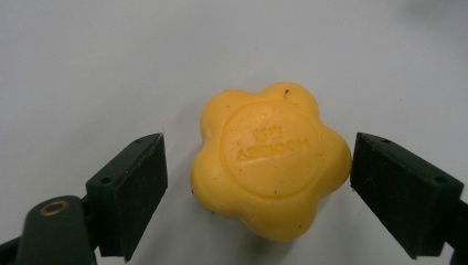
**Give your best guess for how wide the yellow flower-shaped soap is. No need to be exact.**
Around 6 cm

